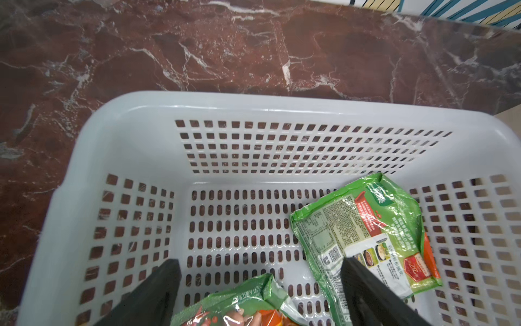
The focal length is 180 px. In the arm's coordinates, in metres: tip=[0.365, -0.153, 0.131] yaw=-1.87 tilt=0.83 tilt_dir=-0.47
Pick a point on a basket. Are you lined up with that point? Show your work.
Basket: at (192, 171)
Where the gripper would land if lowered straight down: (241, 248)
Error right in the picture ≈ -0.056 m
Error up in the picture ≈ 0.073 m
Picture right, in the arm's axes = (cos(yaw), sin(yaw)) = (cos(-1.87), sin(-1.87)) = (-0.295, -0.956)
Picture up, in the arm's axes = (-sin(yaw), cos(yaw)) = (0.956, -0.295)
Move = error right × picture right + error up × picture up = -0.056 × (-0.295, -0.956) + 0.073 × (0.956, -0.295) = (0.086, 0.032) m
Goal = tip + move = (0.365, -0.153) + (0.086, 0.032) = (0.451, -0.121) m
Length of the move = √(0.086² + 0.032²) = 0.092 m
Lined up (within 0.02 m)? 0.092 ≥ 0.02, so no
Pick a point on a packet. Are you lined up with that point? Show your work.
Packet: at (364, 222)
Where the gripper would land if lowered straight down: (241, 248)
Error right in the picture ≈ 0.146 m
Error up in the picture ≈ 0.026 m
Picture right, in the arm's axes = (cos(yaw), sin(yaw)) = (cos(-1.87), sin(-1.87)) = (-0.295, -0.956)
Picture up, in the arm's axes = (-sin(yaw), cos(yaw)) = (0.956, -0.295)
Move = error right × picture right + error up × picture up = 0.146 × (-0.295, -0.956) + 0.026 × (0.956, -0.295) = (-0.018, -0.147) m
Goal = tip + move = (0.365, -0.153) + (-0.018, -0.147) = (0.347, -0.300) m
Length of the move = √((-0.018)² + (-0.147)²) = 0.148 m
Lined up (within 0.02 m)? 0.148 ≥ 0.02, so no
